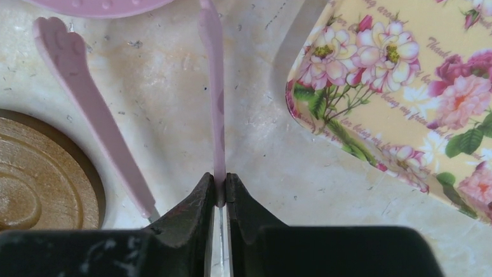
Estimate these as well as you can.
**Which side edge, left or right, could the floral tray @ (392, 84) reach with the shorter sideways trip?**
Right.

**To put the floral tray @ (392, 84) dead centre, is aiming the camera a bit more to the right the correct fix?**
Yes.

